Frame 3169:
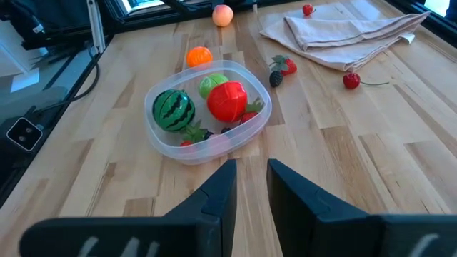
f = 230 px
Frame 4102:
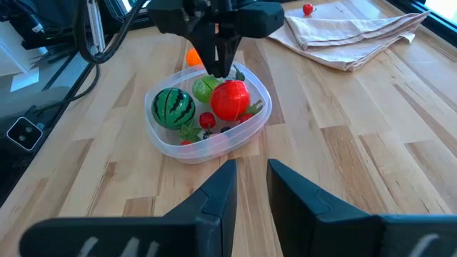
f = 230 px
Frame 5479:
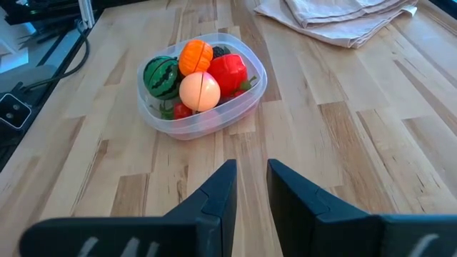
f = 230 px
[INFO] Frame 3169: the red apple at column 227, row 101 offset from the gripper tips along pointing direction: 20.3 centimetres
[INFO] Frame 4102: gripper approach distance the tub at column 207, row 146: 14.7 centimetres
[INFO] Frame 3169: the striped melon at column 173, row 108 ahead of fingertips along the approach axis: 19.8 centimetres
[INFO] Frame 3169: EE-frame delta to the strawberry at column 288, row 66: Right 8.3 centimetres, then up 1.9 centimetres, then forward 31.2 centimetres
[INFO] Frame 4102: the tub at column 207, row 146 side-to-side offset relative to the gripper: Left 4.1 centimetres
